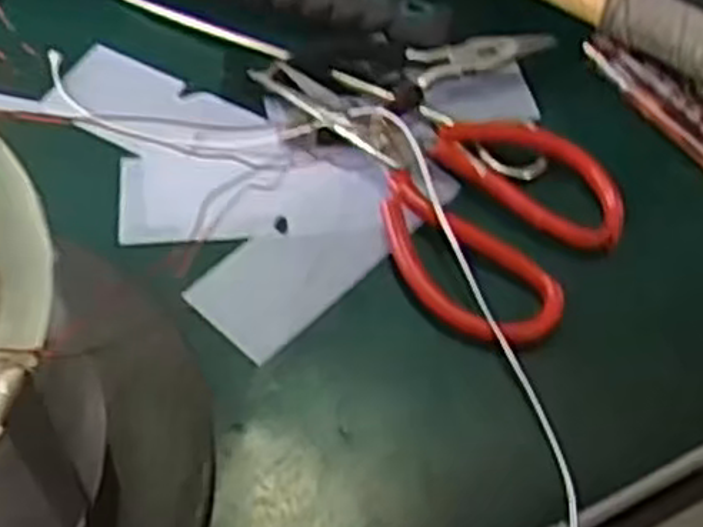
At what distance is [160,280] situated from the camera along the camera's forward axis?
1.259 ft

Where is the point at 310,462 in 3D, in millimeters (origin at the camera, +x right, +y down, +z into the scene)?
(-15, 72, 352)

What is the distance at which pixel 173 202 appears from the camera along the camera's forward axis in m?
0.41

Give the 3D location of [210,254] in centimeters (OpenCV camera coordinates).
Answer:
(-5.7, -0.3, 39.5)

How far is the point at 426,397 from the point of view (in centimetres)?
36.4

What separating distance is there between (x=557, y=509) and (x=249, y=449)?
0.11 m

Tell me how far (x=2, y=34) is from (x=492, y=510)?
29.9cm

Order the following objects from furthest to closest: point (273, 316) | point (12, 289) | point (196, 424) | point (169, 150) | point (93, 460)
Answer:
point (169, 150) → point (273, 316) → point (196, 424) → point (93, 460) → point (12, 289)

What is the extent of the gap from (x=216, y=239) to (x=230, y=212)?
14 millimetres

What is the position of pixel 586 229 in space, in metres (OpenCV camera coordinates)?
(0.097, -0.014, 0.399)

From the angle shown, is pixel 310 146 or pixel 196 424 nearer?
pixel 196 424

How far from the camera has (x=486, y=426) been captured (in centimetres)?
35.6

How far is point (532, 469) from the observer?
350 mm

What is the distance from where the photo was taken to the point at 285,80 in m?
0.42

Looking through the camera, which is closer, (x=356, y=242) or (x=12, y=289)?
(x=12, y=289)

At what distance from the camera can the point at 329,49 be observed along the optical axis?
44.6 centimetres

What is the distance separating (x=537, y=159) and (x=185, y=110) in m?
0.16

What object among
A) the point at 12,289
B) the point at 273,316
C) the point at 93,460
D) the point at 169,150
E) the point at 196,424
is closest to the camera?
the point at 12,289

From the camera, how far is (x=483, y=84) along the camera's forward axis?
1.459 feet

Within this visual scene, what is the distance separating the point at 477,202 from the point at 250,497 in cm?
15.7

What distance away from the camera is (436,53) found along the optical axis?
434 millimetres

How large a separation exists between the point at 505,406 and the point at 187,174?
0.16 metres

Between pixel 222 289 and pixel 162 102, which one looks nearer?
pixel 222 289
